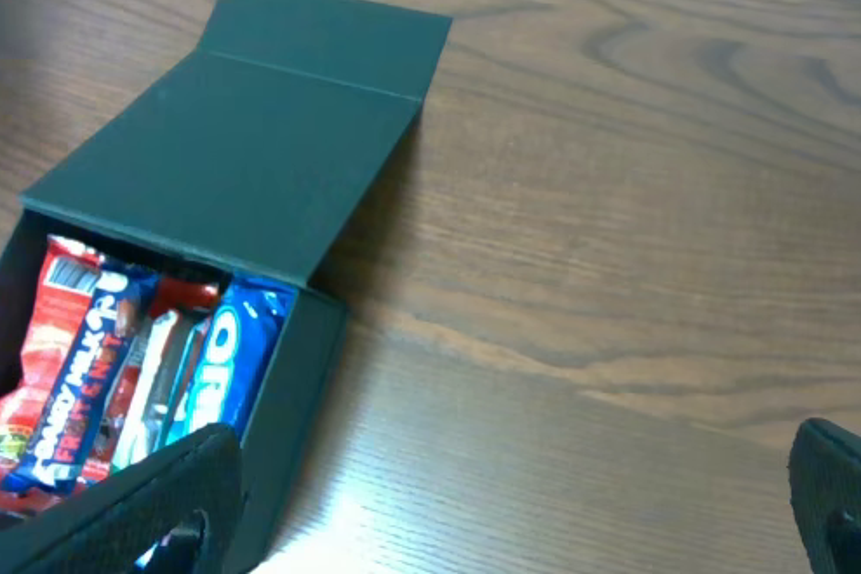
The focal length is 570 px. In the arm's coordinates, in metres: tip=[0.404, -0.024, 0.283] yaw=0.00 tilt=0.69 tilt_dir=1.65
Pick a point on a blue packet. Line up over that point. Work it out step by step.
Blue packet: at (63, 437)
Where the gripper would land: (537, 423)
Offset right in the picture ≈ -0.271 m
Offset up in the picture ≈ -0.010 m
Picture right, in the arm's axes = (cos(yaw), sin(yaw)) = (cos(0.00), sin(0.00)) = (1.000, 0.000)
Picture up, in the arm's axes = (-sin(yaw), cos(yaw)) = (0.000, 1.000)
Move = offset right × picture right + offset up × picture up = -0.271 × (1.000, 0.000) + (-0.010) × (0.000, 1.000) = (-0.271, -0.010) m
New position = tip + move = (0.404, -0.024) + (-0.271, -0.010) = (0.133, -0.034) m
Distance to move = √((-0.271)² + (-0.010)²) = 0.271 m
Already lined up (within 0.02 m)? 0.271 ≥ 0.02, so no
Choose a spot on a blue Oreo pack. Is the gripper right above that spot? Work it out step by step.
Blue Oreo pack: at (256, 303)
Where the gripper would land: (537, 423)
Offset right in the picture ≈ -0.163 m
Offset up in the picture ≈ 0.067 m
Picture right, in the arm's axes = (cos(yaw), sin(yaw)) = (cos(0.00), sin(0.00)) = (1.000, 0.000)
Picture up, in the arm's axes = (-sin(yaw), cos(yaw)) = (0.000, 1.000)
Move = offset right × picture right + offset up × picture up = -0.163 × (1.000, 0.000) + 0.067 × (0.000, 1.000) = (-0.163, 0.067) m
New position = tip + move = (0.404, -0.024) + (-0.163, 0.067) = (0.241, 0.043) m
Distance to move = √((-0.163)² + 0.067²) = 0.176 m
Lined up (within 0.02 m)? 0.176 ≥ 0.02, so no
